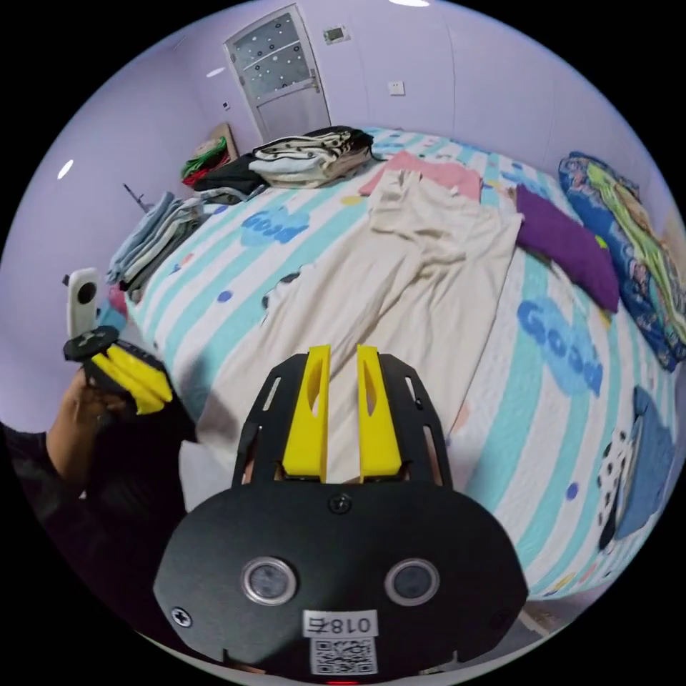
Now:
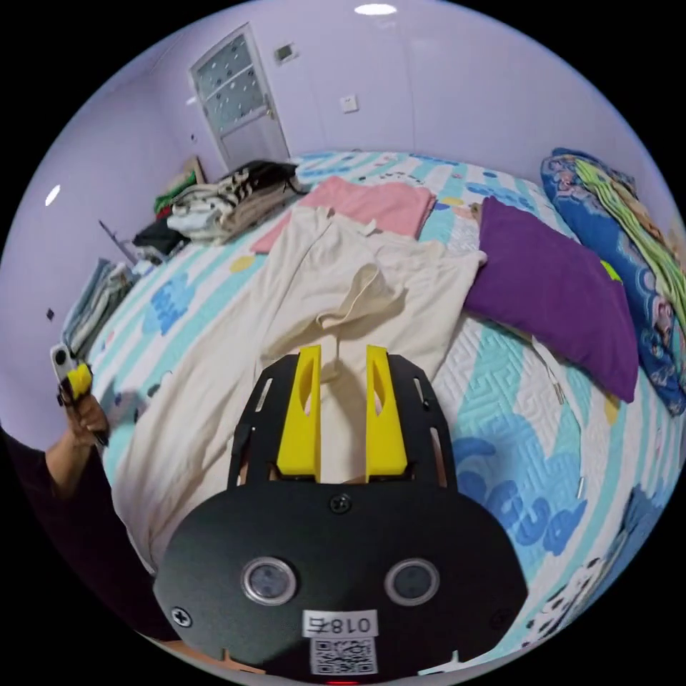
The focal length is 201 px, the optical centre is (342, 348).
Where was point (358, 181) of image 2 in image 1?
[420, 157]
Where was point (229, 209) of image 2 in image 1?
[333, 159]
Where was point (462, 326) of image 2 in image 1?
[515, 252]
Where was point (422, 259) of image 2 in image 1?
[490, 214]
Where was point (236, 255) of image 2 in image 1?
[341, 194]
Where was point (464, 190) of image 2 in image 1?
[499, 176]
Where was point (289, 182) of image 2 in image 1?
[370, 148]
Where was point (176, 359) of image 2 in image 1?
[316, 254]
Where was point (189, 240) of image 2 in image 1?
[269, 185]
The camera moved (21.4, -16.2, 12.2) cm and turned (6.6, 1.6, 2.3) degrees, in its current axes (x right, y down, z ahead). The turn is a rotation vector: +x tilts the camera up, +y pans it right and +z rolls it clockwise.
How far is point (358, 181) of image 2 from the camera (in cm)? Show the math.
Match in image 1: (420, 157)
Lens distortion: too large to triangulate
Depth by eye ~ 52.3 cm
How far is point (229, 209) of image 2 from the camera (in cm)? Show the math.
Match in image 1: (333, 159)
Lens distortion: too large to triangulate
Depth by eye ~ 37.7 cm
